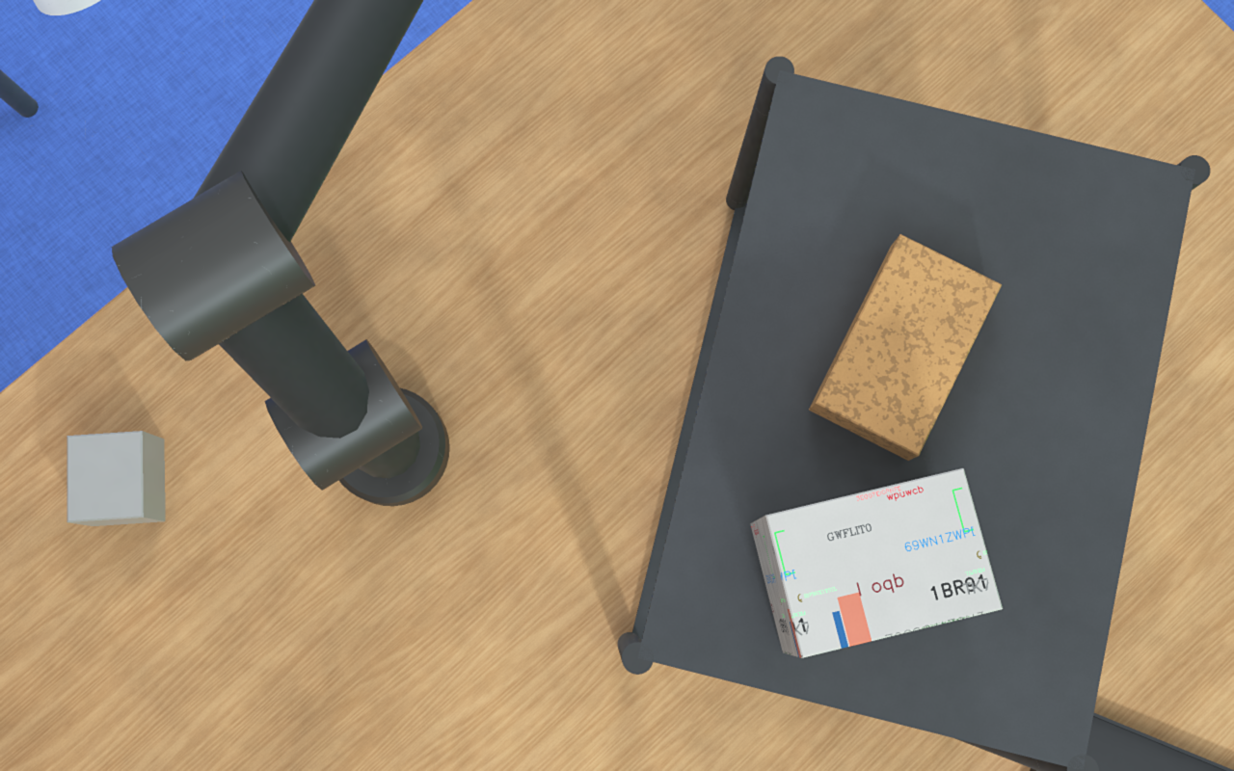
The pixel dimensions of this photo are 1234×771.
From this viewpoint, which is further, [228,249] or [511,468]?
[511,468]

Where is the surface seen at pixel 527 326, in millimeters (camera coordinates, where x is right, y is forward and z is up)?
(-67, 1012, 44)

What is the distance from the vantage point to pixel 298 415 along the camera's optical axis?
0.75 metres

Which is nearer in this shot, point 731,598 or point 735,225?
point 731,598

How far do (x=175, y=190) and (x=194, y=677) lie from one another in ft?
3.31

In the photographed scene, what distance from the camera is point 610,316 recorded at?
3.327 feet

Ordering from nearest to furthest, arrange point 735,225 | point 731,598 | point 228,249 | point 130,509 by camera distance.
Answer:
point 228,249
point 731,598
point 130,509
point 735,225

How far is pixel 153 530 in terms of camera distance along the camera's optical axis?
98.6cm

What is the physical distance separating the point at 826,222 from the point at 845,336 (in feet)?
0.22

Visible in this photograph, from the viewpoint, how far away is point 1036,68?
3.439ft

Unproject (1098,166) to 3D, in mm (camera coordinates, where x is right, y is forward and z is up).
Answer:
(274, 772, 125)

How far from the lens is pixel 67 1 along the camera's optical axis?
3.034 feet

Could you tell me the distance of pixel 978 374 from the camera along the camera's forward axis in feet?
2.47

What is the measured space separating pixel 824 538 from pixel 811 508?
1.6cm

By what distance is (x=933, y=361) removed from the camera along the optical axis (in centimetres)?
72.6

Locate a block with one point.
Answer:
[115,478]

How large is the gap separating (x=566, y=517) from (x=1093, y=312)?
406mm

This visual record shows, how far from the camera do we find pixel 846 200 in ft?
2.52
